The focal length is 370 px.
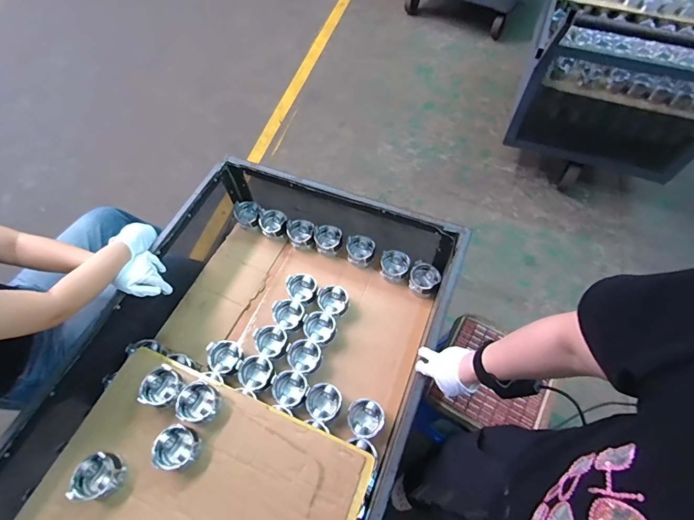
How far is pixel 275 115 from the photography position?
7.220ft

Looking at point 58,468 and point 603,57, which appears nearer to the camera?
point 58,468

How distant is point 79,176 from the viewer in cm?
209.9

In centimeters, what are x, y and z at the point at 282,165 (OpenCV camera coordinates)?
(-35.5, -51.6, 205.0)

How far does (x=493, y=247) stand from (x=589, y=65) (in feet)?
2.616

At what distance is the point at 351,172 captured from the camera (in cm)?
203.4

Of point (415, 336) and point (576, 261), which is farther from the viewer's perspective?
point (576, 261)

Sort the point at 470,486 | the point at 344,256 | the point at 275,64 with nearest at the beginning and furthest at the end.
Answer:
the point at 470,486 < the point at 344,256 < the point at 275,64

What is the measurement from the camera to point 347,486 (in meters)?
0.800

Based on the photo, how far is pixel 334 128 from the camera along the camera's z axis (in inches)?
84.72

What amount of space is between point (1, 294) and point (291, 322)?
614mm

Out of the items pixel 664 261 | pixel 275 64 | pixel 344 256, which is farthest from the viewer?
pixel 275 64

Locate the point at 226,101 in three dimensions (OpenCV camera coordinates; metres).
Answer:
(-0.763, -1.001, 2.360)

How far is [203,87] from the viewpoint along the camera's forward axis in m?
2.394

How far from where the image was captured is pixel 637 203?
1820 mm

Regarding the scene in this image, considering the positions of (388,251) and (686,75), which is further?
(686,75)

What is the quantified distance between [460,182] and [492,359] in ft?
5.063

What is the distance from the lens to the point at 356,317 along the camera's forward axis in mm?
1096

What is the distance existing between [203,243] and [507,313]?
1.433 metres

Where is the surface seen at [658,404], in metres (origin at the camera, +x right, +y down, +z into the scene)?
(0.168, 0.078, 0.201)

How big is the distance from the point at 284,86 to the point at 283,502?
2327 mm

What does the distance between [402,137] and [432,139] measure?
16.9 cm

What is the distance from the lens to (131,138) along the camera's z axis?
2.248 m
